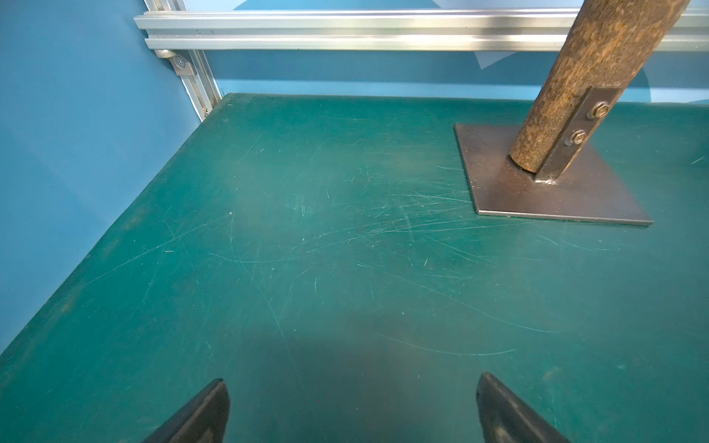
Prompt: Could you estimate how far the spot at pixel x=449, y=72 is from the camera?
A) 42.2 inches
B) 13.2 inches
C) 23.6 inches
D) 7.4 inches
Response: B

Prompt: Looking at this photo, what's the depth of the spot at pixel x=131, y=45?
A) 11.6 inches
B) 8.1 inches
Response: A

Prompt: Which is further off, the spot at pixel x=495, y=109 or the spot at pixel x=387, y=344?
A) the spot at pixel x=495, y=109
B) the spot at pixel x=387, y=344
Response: A

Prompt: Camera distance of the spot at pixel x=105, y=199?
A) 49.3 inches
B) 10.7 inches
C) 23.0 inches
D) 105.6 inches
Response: B

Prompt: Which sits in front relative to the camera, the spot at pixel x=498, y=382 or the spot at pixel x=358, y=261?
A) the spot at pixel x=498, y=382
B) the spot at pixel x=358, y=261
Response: A

